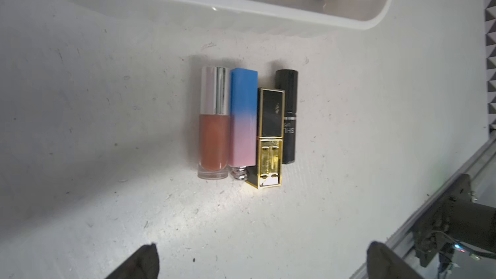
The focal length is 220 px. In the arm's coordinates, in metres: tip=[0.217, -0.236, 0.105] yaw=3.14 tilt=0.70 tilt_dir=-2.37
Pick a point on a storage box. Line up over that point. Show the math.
Storage box: at (224, 3)
Spot straight below the gripper: (191, 191)
Error right in the picture ≈ 0.000 m
Error up in the picture ≈ 0.110 m
Picture right, in the arm's axes = (cos(yaw), sin(yaw)) = (cos(3.14), sin(3.14)) = (-1.000, 0.002)
Picture up, in the arm's axes = (-sin(yaw), cos(yaw)) = (-0.002, -1.000)
Move = error right * picture right + error up * picture up = 0.000 * (-1.000, 0.002) + 0.110 * (-0.002, -1.000) = (0.000, -0.110) m
Target = tip + move = (0.217, -0.236) + (0.000, -0.110) = (0.217, -0.346) m
Length of the move = sqrt(0.000^2 + (-0.110)^2) = 0.110 m
Lined up to begin with (within 0.02 m)? 0.110 >= 0.02, so no
